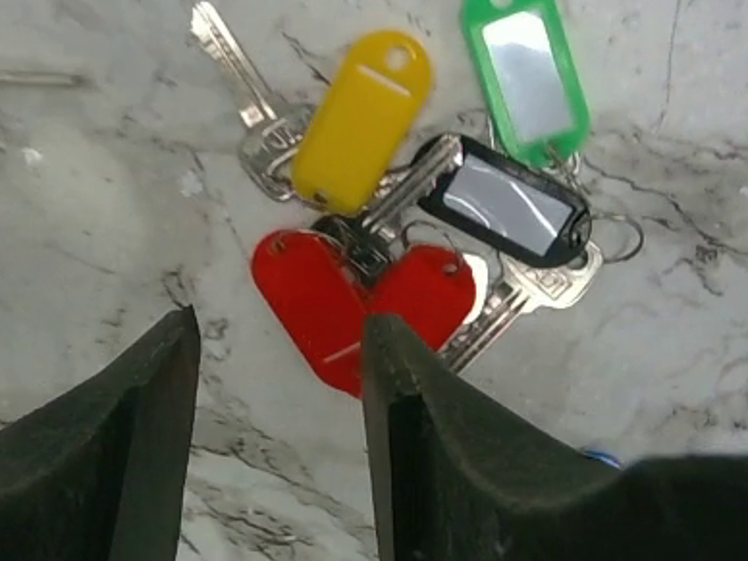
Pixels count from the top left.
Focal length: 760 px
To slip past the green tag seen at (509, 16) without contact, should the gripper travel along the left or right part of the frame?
left

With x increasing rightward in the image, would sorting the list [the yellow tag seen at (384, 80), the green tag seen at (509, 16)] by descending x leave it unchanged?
no

